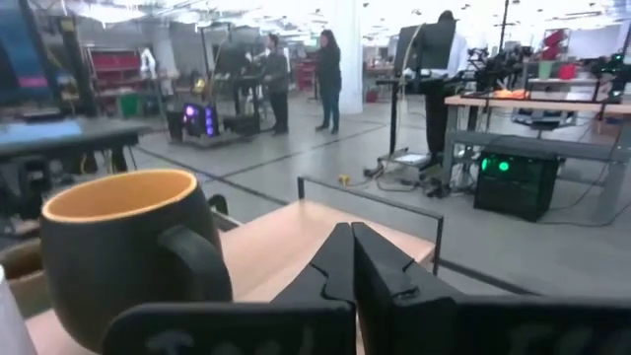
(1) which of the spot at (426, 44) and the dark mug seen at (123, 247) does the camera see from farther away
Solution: It's the spot at (426, 44).
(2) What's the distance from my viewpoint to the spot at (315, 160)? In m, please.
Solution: That's 4.09 m.
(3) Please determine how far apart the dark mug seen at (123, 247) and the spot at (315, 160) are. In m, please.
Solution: Best guess: 3.93 m.
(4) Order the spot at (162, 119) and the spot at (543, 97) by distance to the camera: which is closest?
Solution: Going with the spot at (543, 97).
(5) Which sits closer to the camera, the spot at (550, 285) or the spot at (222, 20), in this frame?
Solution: The spot at (550, 285) is nearer the lens.
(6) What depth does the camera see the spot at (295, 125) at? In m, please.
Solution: It's about 5.38 m away.
